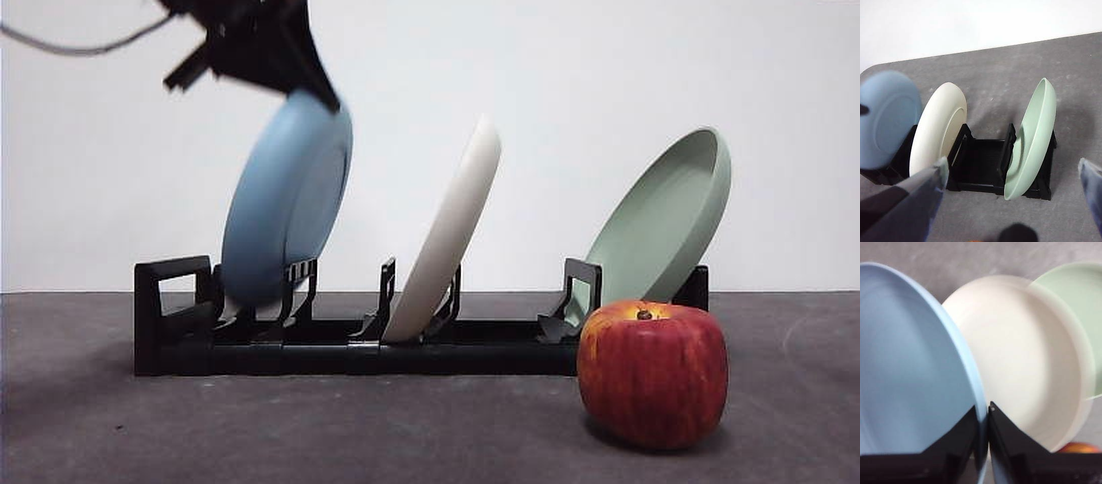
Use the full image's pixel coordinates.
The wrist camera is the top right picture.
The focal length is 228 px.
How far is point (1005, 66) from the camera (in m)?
0.700
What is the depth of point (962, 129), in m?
0.454
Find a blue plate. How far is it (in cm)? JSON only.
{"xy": [881, 119], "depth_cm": 40.7}
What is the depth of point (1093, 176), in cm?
11.3
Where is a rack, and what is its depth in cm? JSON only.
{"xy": [980, 168], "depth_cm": 46.8}
